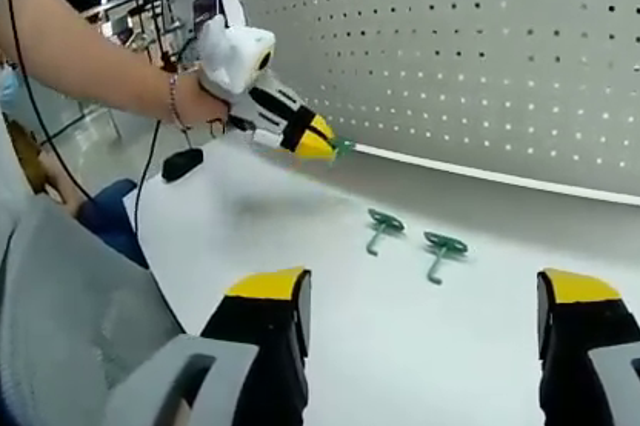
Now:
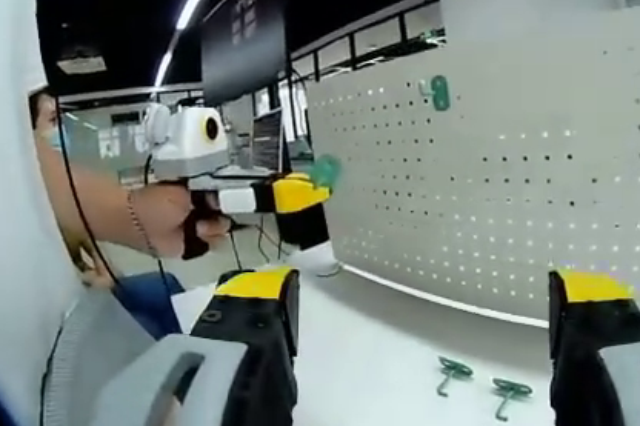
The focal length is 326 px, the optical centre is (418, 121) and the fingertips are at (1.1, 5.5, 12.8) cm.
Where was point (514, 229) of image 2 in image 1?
[445, 83]
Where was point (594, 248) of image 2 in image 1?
[532, 107]
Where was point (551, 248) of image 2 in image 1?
[486, 105]
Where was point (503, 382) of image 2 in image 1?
[435, 236]
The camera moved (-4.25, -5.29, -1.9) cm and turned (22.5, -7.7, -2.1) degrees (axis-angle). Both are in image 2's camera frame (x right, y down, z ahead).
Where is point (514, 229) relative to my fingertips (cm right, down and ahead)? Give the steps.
Same point in image 1: (445, 83)
Lens distortion: too large to triangulate
Estimated depth ≈ 36.2 cm
Right of the camera ≈ 11.5 cm
Down from the camera ≈ 12.9 cm
From the fingertips = (right, down, depth) − fingertips = (11.5, 12.9, 36.2) − (1.1, 5.5, 12.8) = (10.4, 7.4, 23.4) cm
Between the fingers? no
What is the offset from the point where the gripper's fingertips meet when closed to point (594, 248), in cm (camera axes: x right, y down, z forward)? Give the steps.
Same point in image 1: (532, 107)
Lens distortion: too large to triangulate
Estimated depth ≈ 30.0 cm
Right of the camera ≈ 19.3 cm
Down from the camera ≈ 13.9 cm
From the fingertips = (right, down, depth) − fingertips = (19.3, 13.9, 30.0) − (1.1, 5.5, 12.8) = (18.2, 8.4, 17.2) cm
Between the fingers? no
